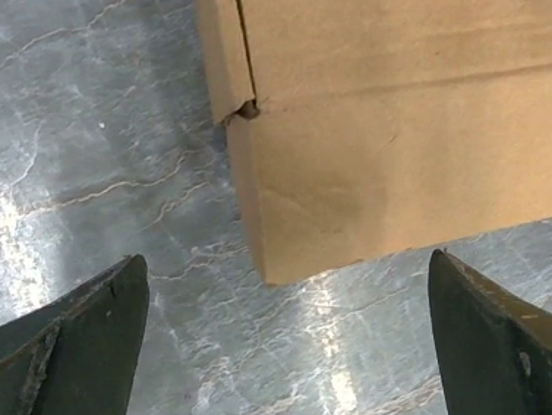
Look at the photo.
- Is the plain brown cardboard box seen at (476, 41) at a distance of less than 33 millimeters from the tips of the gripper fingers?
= Nope.
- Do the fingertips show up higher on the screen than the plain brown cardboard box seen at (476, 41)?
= Nope.
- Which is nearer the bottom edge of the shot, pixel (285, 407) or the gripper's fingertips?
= Pixel (285, 407).
